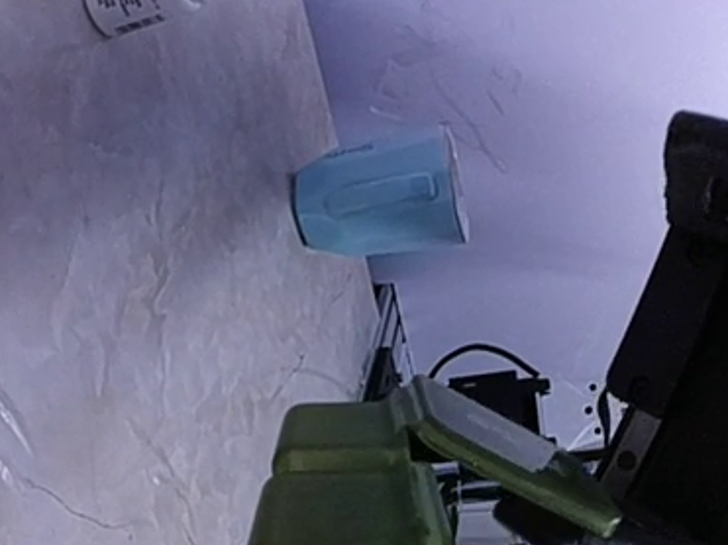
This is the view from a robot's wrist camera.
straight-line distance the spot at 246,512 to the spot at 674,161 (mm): 279
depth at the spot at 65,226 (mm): 223
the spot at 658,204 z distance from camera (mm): 702
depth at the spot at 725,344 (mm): 164
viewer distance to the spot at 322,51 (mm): 674
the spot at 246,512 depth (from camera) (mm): 328
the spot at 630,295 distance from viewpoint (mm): 755
